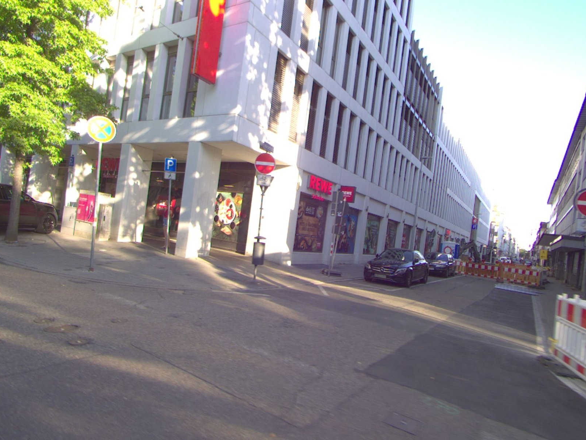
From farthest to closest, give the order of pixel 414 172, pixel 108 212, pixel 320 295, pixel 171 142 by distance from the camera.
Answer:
pixel 414 172
pixel 108 212
pixel 171 142
pixel 320 295

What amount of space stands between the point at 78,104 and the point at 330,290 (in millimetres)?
10014

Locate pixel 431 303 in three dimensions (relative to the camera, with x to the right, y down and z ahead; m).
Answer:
(4.06, 2.34, 10.39)

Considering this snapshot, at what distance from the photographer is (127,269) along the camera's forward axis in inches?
365

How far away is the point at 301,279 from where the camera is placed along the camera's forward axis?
12.1 metres

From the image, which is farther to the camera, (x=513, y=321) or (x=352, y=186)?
(x=352, y=186)

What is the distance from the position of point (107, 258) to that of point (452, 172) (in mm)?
39083

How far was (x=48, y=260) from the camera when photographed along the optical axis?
932cm

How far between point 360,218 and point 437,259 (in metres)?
7.38

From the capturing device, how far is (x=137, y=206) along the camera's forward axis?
49.1 ft

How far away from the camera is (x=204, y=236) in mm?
12759

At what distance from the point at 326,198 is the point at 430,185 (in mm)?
20000

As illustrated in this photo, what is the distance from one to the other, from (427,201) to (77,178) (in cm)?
2789

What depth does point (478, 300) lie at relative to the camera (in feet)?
43.0

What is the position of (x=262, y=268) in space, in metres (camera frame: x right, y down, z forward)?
(-1.07, 1.65, 12.88)

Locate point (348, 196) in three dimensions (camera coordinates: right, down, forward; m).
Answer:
(2.72, -1.09, 17.46)

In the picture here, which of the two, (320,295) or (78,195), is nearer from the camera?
(320,295)

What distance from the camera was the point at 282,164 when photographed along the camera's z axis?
14208mm

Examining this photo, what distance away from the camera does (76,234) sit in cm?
1478

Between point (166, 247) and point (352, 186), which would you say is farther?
point (352, 186)

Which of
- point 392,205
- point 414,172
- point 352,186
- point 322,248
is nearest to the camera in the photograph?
point 322,248

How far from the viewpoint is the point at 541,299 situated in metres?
16.5

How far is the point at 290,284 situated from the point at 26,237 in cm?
977
